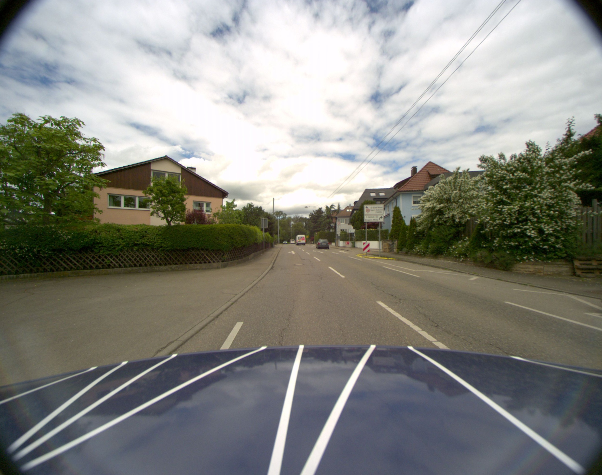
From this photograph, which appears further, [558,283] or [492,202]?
[492,202]

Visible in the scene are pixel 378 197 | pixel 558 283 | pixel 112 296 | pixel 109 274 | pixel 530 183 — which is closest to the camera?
pixel 112 296

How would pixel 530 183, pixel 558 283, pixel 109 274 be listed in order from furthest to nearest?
pixel 109 274 → pixel 530 183 → pixel 558 283

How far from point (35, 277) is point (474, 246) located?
2007cm

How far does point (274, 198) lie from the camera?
119ft

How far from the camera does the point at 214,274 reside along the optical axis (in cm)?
992

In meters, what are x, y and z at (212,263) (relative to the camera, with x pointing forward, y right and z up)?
(10.61, -4.51, -1.19)

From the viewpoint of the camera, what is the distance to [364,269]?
433 inches

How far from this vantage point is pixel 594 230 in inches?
336

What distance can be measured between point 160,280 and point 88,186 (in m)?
4.88

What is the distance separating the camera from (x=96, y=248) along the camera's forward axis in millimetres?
9044

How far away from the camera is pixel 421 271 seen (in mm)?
10810

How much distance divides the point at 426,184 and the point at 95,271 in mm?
32634

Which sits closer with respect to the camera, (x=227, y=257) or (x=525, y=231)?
(x=525, y=231)

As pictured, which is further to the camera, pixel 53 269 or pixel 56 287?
pixel 53 269

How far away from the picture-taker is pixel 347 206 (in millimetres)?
63871

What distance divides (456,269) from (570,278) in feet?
11.8

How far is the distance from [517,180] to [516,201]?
991 millimetres

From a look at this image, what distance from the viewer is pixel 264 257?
17.5 m

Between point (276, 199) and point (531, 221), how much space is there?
31818 mm

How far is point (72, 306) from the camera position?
5890mm

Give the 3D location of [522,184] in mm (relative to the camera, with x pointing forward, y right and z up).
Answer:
(8569, 8930, 2237)

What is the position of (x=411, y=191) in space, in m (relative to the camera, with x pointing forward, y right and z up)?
(27.50, 14.24, 6.33)
